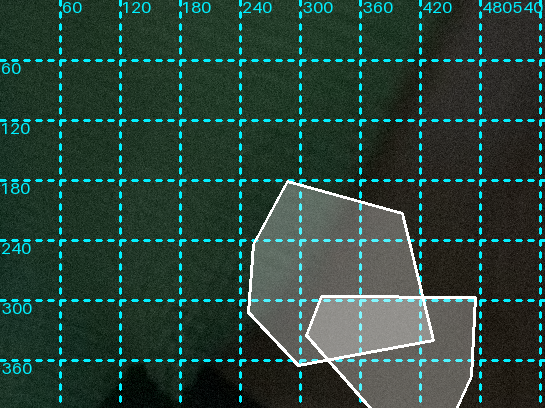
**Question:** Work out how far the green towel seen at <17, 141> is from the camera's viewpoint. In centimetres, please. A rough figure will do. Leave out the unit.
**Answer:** 11

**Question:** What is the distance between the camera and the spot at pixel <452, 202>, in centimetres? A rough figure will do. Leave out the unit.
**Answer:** 10

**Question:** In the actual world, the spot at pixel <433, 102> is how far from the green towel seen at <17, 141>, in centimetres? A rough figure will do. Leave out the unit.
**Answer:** 6

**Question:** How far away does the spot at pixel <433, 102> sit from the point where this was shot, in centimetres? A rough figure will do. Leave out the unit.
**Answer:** 10

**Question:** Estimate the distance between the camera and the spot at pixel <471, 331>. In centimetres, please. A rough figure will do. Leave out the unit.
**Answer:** 10

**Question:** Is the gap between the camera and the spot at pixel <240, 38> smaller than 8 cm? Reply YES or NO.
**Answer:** NO

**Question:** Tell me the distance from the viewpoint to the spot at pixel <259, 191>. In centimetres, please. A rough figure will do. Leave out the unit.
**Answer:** 10

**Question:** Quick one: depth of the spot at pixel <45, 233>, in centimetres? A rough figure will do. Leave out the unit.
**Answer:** 11

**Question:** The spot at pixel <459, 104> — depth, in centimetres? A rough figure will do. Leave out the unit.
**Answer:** 10

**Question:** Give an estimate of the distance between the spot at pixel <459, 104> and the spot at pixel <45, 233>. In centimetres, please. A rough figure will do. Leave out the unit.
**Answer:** 6

